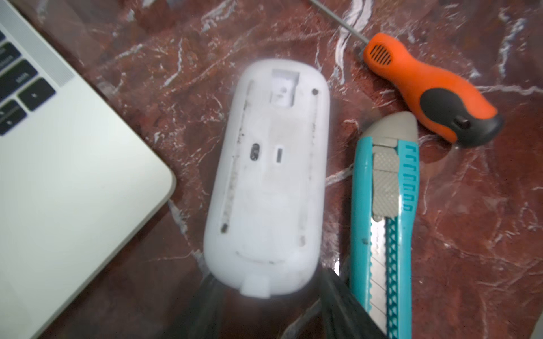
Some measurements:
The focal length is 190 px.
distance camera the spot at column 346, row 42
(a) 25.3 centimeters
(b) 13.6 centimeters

b

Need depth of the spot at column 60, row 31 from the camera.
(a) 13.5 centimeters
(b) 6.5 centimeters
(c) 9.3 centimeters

a

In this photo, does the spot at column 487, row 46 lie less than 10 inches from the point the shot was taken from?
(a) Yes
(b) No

a

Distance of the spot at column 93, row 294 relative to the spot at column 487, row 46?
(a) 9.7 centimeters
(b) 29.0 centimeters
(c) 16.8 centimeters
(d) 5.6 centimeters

b

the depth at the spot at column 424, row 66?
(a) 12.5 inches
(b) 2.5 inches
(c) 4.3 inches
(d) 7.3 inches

c

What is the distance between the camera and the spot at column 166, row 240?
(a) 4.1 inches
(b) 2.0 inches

a

